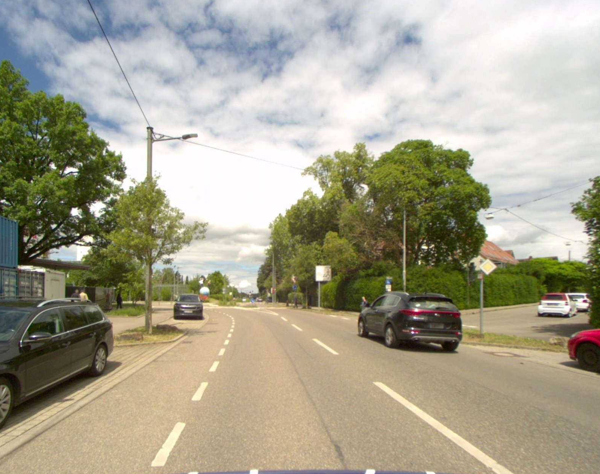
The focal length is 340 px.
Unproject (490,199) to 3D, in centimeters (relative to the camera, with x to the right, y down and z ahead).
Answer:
(1526, -270, 3148)

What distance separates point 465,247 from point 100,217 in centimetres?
3144

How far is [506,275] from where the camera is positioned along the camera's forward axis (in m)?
41.2

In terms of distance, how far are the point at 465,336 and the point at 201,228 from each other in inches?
370

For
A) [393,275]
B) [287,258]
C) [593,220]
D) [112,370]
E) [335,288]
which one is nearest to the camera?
[112,370]

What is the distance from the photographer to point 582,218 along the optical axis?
13.8 metres

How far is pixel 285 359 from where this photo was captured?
866cm

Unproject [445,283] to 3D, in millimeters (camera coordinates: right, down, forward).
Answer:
(11958, 4080, 30568)

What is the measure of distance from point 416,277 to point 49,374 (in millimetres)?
29608

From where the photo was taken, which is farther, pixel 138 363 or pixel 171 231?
pixel 171 231

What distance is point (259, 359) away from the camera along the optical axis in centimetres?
868

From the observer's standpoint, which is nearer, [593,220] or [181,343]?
[181,343]

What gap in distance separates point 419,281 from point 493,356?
797 inches

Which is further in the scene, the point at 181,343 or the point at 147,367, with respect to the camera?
the point at 181,343

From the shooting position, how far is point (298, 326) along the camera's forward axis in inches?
684

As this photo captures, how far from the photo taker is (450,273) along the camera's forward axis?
103 ft

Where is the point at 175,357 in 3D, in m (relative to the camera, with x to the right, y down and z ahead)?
(-3.47, 3.29, 8.78)

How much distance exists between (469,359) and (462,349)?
3.44ft

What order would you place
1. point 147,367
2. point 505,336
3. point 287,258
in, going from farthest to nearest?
point 287,258
point 505,336
point 147,367

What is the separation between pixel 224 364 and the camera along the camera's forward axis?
7.93 m

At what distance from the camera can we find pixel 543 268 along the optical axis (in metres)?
49.8

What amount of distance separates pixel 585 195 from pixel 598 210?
0.92 m

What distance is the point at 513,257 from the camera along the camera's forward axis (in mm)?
75555
